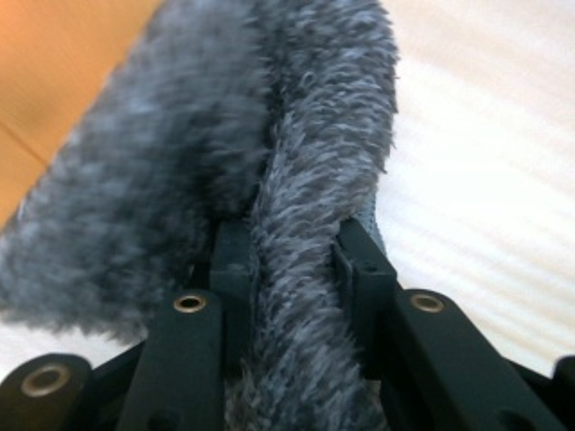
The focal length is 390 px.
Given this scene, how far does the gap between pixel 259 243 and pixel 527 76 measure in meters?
0.18

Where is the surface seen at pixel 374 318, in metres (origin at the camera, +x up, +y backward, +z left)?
(-0.020, -0.078, -0.017)

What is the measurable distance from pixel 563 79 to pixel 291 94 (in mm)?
170

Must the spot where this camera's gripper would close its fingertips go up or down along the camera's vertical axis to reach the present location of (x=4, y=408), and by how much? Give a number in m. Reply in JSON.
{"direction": "down", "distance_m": 0.017}

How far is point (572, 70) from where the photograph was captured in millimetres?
201

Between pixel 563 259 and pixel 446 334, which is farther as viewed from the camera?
pixel 563 259

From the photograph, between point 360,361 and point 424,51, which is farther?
point 424,51

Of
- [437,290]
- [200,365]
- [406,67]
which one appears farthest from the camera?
[406,67]

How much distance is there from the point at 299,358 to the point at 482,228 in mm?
127

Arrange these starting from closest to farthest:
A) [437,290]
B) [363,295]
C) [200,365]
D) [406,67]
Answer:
[200,365]
[363,295]
[437,290]
[406,67]

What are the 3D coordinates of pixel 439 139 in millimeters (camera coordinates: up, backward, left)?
(34, -181, -67)

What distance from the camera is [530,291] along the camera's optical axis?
0.17m

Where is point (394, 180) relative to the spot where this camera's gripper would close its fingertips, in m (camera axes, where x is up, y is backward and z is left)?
(0.024, -0.059, -0.047)

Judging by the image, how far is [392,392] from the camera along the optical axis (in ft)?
0.24

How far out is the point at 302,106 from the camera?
0.10 m

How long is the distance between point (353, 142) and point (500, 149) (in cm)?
12.1

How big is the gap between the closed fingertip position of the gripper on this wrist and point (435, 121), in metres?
0.11

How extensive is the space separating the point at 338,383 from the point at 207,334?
2.8 cm

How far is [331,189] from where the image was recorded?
91 mm

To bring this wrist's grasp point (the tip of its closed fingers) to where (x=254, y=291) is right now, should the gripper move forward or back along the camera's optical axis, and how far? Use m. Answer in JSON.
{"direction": "back", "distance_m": 0.032}

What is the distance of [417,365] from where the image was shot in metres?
0.06

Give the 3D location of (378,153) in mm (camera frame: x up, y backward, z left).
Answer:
(15, -96, -22)

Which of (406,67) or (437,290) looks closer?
(437,290)

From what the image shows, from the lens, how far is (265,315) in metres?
0.08

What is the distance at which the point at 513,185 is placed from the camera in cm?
17.9

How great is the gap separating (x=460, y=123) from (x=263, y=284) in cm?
14.1

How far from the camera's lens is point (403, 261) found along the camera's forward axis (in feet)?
0.53
